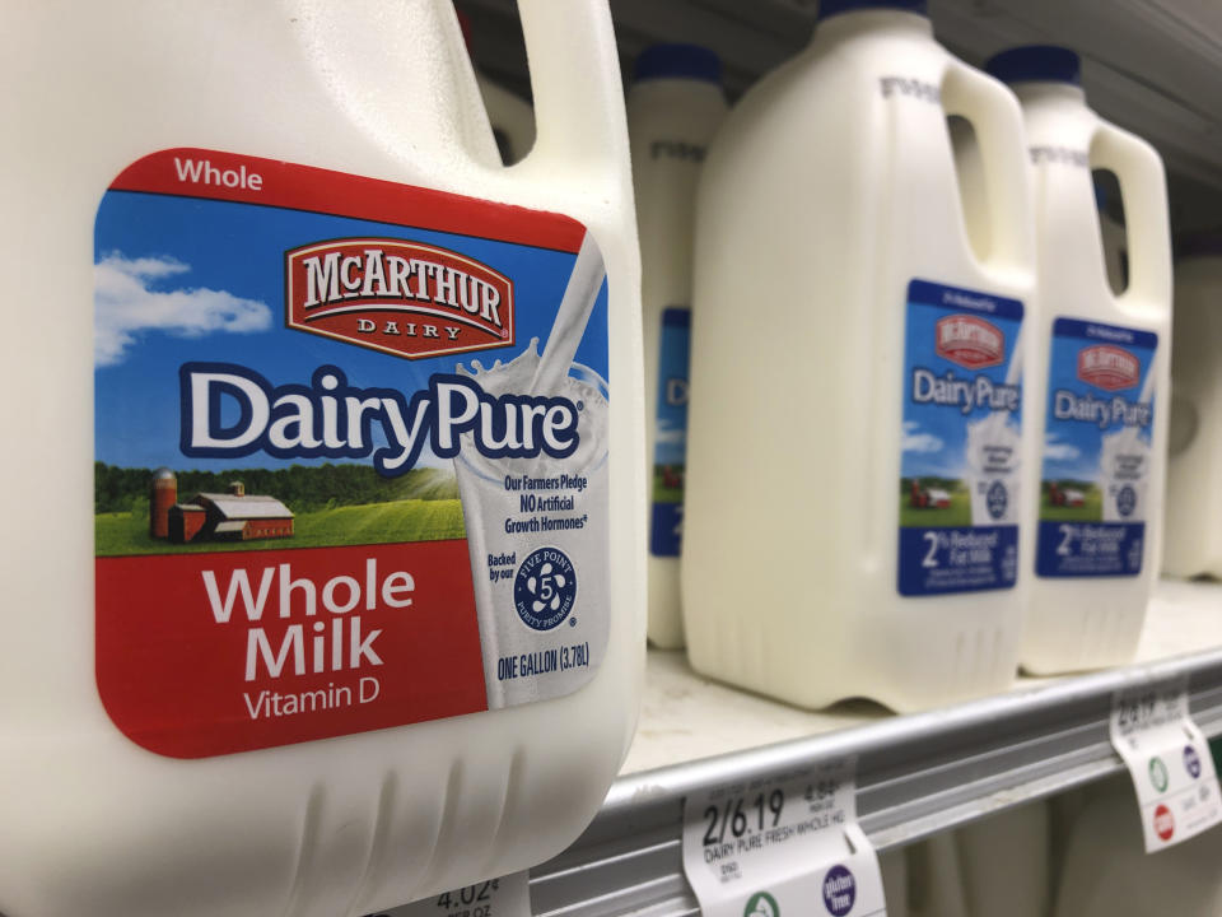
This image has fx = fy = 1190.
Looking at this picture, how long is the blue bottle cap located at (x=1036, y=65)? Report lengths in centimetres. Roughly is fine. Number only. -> 4
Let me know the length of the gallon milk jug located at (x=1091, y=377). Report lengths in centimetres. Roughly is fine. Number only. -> 25
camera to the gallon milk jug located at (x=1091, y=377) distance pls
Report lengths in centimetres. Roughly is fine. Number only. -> 49
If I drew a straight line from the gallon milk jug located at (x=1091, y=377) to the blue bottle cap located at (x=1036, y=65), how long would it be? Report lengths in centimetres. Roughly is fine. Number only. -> 14
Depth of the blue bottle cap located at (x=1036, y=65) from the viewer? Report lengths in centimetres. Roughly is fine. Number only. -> 51
